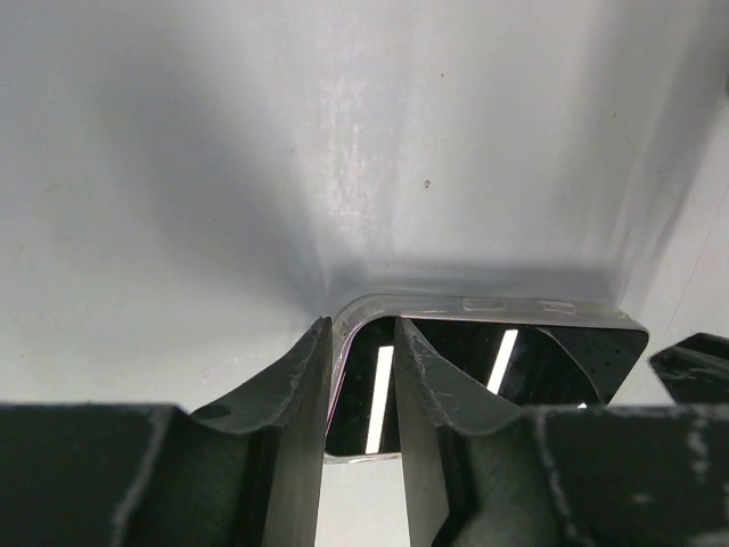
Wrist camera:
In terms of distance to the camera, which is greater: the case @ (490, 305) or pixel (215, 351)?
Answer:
case @ (490, 305)
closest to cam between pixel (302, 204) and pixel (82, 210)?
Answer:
pixel (82, 210)
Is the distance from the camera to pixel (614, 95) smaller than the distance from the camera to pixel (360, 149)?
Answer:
No.
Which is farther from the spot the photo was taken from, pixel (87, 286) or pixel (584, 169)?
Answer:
pixel (584, 169)
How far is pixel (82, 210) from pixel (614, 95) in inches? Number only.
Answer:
6.7
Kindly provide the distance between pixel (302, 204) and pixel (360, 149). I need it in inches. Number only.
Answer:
0.9
